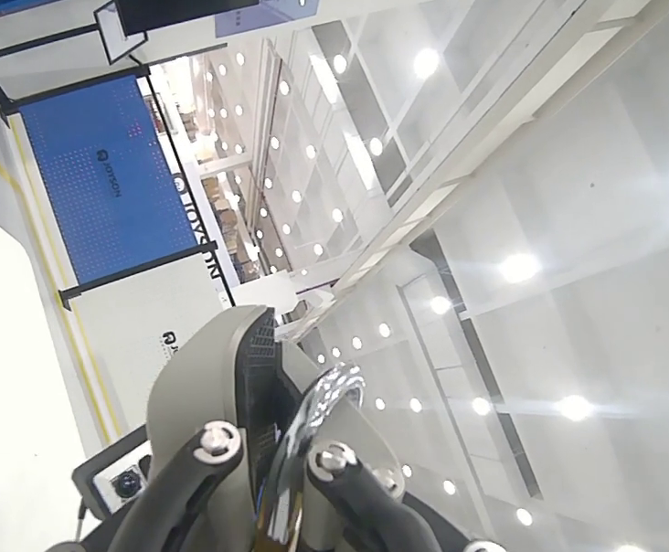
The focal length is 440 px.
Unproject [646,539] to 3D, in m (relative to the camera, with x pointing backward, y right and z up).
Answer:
(-7.108, 5.383, -4.445)

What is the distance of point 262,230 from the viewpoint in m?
8.171

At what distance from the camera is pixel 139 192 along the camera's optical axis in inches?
129.93

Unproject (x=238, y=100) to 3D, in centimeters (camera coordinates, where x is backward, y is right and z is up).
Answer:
(-762.6, -161.4, 288.9)

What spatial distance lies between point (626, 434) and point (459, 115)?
5.963 meters

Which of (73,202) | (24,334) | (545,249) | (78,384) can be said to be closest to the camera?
(24,334)

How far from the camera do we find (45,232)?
10.155 ft

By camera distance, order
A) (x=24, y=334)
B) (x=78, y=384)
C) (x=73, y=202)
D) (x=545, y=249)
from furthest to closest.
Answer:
(x=545, y=249), (x=73, y=202), (x=78, y=384), (x=24, y=334)

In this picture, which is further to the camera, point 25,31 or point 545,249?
point 545,249

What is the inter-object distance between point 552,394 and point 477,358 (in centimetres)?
148.0

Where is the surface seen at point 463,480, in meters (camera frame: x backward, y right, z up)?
(-8.999, 2.786, -4.314)

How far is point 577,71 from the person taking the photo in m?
7.350

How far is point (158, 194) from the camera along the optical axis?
333.2 centimetres

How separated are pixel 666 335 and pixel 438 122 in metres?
4.939

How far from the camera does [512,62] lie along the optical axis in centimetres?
706.5

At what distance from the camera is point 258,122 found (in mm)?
7730

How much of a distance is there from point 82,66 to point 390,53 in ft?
18.319

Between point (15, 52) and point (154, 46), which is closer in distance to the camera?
point (15, 52)

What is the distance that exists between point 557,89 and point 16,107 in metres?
7.469

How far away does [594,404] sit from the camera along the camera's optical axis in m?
7.726

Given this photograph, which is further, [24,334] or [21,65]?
[21,65]

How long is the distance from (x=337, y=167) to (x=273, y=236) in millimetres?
1698

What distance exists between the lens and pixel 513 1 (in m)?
6.844
